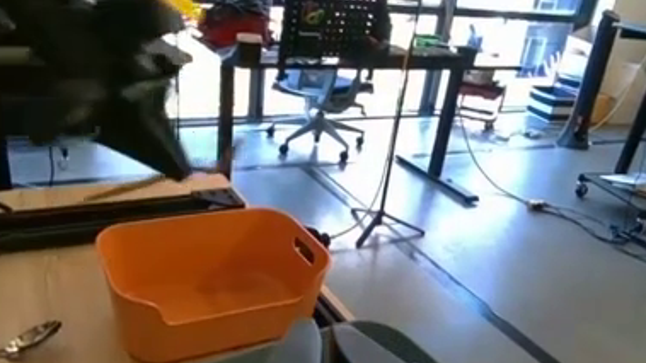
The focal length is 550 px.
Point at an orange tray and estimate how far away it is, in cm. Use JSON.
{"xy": [215, 275], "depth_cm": 61.1}
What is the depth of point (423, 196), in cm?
319.1
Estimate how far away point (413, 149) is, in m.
3.73
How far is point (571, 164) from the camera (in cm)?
384.3
